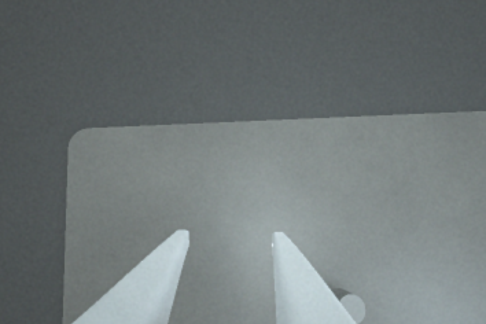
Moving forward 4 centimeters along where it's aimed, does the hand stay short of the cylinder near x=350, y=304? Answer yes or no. yes
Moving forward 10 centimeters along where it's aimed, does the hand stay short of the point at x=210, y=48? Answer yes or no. yes
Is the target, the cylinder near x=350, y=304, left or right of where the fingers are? That's right.
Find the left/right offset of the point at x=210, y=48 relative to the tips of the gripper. My estimate is 3.6 centimeters to the left.
